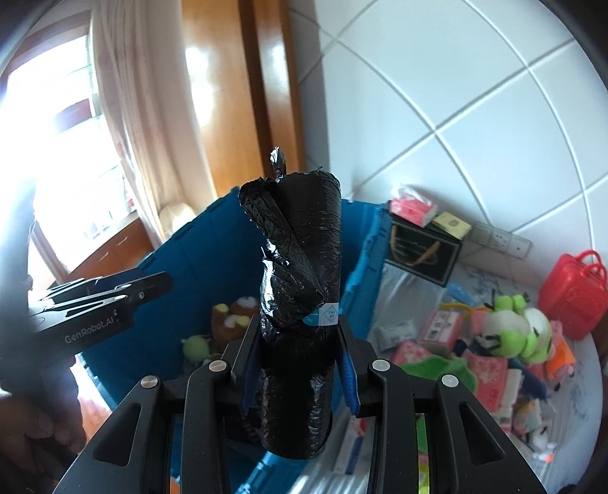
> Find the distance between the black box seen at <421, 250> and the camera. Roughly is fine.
Approx. 64 centimetres.
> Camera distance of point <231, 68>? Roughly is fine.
Approx. 55 centimetres.
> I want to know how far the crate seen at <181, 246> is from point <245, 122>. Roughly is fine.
Approx. 49 centimetres.
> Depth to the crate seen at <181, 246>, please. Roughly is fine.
Approx. 47 centimetres.
